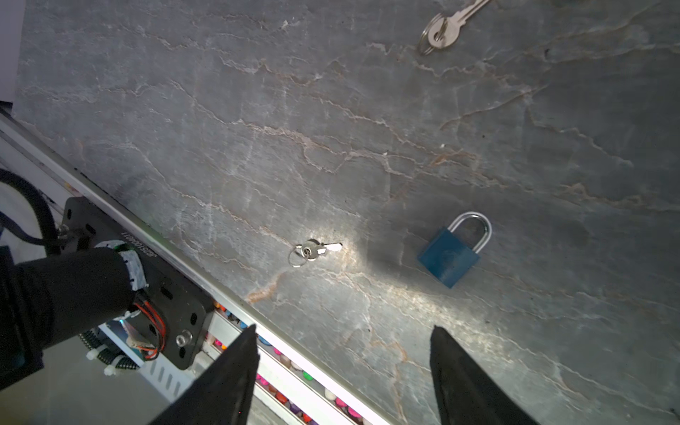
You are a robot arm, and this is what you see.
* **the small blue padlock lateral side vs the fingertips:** right
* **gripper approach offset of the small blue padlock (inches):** 1.8
